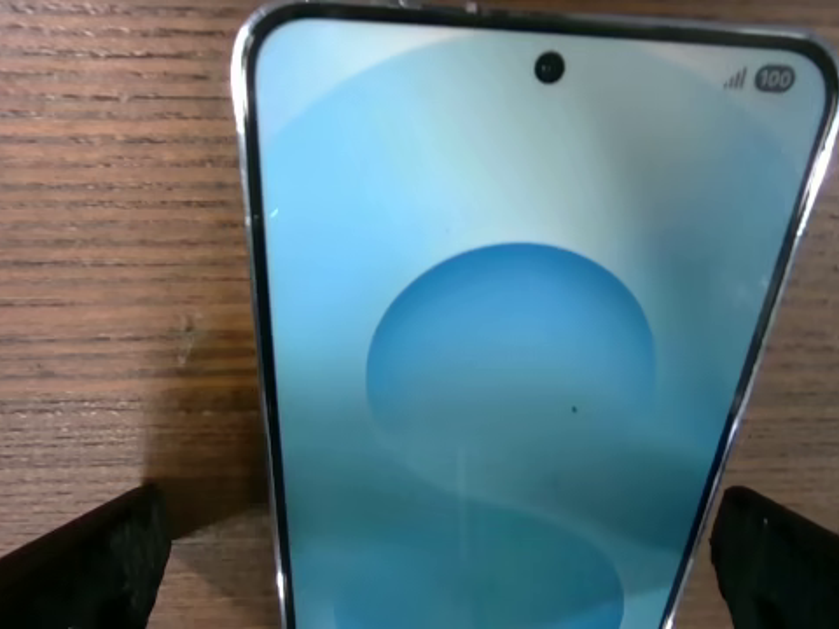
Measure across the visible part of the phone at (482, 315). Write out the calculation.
Physical size: about 7.7 cm
Endpoints: (256, 315), (771, 315)
Size in pixels = 771 - 256 = 515 px
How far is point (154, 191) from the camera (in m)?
0.077
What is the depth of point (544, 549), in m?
0.100
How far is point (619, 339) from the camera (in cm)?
8.3
